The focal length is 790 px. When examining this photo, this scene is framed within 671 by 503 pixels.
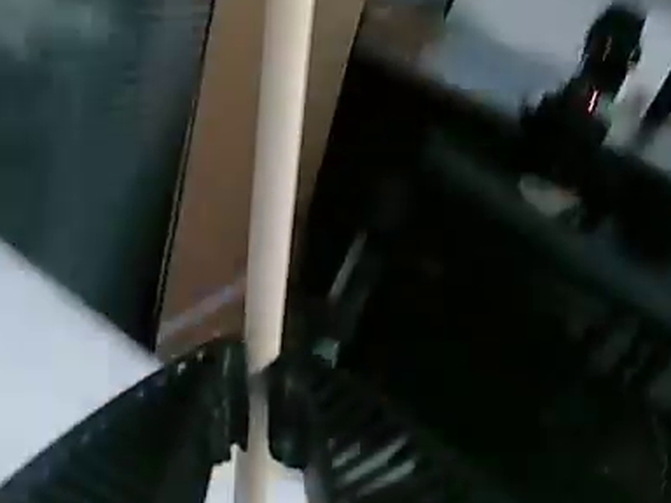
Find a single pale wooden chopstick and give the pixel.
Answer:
(285, 72)

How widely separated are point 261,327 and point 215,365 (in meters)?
0.01

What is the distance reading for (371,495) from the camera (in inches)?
3.76

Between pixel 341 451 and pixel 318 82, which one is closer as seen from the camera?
pixel 341 451

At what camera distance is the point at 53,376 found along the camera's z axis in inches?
19.05

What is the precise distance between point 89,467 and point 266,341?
0.04 meters

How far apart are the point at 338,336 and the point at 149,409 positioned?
0.74 metres

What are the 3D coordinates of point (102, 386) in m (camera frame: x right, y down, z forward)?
(-0.147, 0.085, 0.491)

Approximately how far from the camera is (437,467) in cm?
10.0

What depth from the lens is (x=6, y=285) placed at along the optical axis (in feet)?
1.74

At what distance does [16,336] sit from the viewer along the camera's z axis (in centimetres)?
49.9

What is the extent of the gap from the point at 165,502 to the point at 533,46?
210.6 cm

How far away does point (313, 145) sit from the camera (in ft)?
4.71

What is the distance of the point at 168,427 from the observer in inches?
4.17

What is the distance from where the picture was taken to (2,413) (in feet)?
1.48

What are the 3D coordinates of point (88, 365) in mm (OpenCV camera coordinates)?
(-159, 74, 501)
